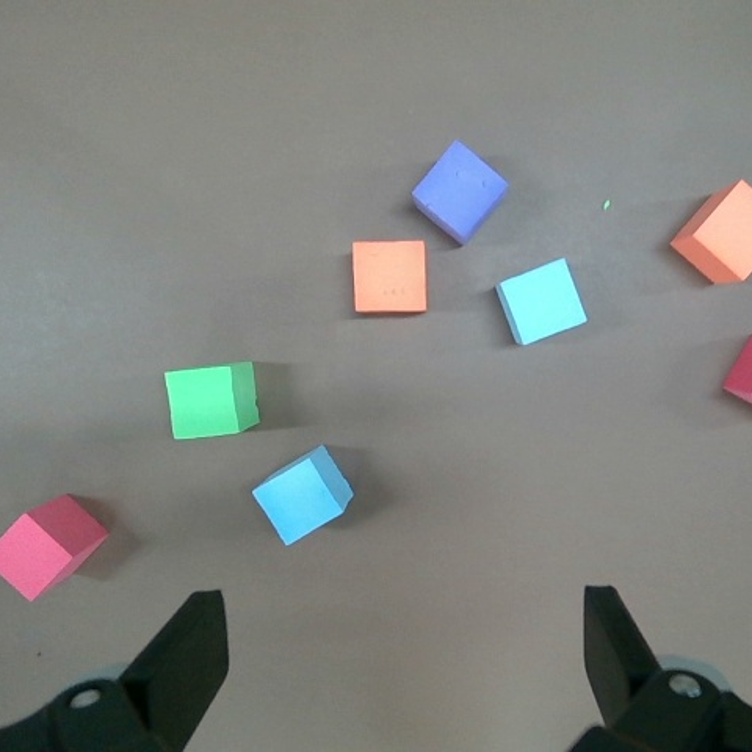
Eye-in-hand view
Prompt: For a viewer looking at a mirror reflection of this photo, which item sits on the left-hand side, the green block at pixel (x=213, y=400) or the light blue block at pixel (x=541, y=301)?
Response: the light blue block

Prompt: Sweeping across the image from its right edge, which of the orange block at pixel (x=735, y=227) or the blue cube at pixel (x=461, y=188) would the gripper draw level with first?
Response: the orange block

Prompt: Scanning the photo from the right edge inward, does the green block at pixel (x=213, y=400) show up later than the light blue block at pixel (x=541, y=301)?
Response: yes

Prompt: A point further along the ray from the orange block at pixel (x=735, y=227) past the blue cube at pixel (x=461, y=188) lies on which side of the blue cube at pixel (x=461, y=188), left or right?
Response: left

